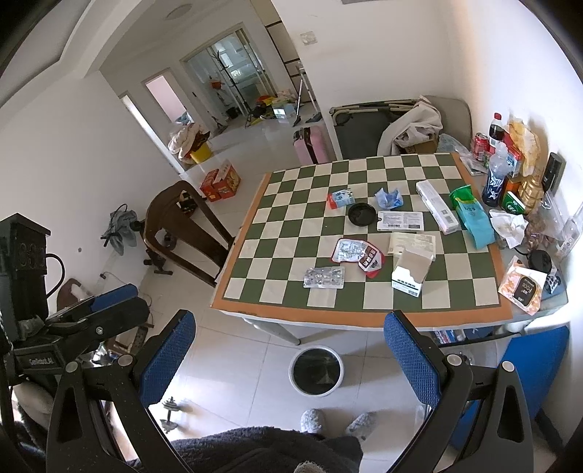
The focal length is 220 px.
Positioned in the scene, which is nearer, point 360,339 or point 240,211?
point 360,339

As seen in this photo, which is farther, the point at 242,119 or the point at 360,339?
the point at 242,119

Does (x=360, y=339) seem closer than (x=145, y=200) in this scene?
Yes

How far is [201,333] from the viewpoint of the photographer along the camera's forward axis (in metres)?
1.480

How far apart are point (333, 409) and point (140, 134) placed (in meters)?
3.153

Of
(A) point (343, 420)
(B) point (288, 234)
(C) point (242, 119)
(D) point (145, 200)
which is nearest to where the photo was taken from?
(B) point (288, 234)

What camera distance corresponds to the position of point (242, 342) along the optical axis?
4.364 ft

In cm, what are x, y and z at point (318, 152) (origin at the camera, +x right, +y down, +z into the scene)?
(22.4, -72.7, 158.7)

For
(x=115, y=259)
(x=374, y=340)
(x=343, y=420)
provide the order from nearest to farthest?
(x=343, y=420) → (x=374, y=340) → (x=115, y=259)

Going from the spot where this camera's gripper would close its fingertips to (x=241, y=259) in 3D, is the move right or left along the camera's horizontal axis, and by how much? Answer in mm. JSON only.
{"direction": "left", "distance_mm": 159}

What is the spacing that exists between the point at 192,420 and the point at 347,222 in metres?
1.557

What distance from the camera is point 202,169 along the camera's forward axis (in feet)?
10.793

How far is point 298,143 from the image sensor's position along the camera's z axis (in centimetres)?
157.2

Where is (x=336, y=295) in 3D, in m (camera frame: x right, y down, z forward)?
(0.115, 0.118, 0.527)

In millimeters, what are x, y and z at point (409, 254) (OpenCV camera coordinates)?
(258, 14, 430)

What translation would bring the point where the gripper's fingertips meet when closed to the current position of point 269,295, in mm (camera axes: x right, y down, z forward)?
(-56, 95, 471)

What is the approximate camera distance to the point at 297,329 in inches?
49.47

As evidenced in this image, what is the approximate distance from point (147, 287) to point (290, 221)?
2086 millimetres

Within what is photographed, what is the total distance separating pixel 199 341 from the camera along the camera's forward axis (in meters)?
1.446

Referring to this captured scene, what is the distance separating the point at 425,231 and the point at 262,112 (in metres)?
4.129

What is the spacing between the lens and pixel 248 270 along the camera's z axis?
2.237ft

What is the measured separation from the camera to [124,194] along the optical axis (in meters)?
1.885

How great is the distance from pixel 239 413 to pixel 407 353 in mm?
1382

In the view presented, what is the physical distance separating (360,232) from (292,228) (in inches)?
8.65

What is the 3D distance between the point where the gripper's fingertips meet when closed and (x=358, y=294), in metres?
0.419

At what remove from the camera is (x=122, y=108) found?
1.665 metres

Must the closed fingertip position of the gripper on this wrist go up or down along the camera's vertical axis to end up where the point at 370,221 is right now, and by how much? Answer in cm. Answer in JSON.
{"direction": "up", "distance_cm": 11.2}
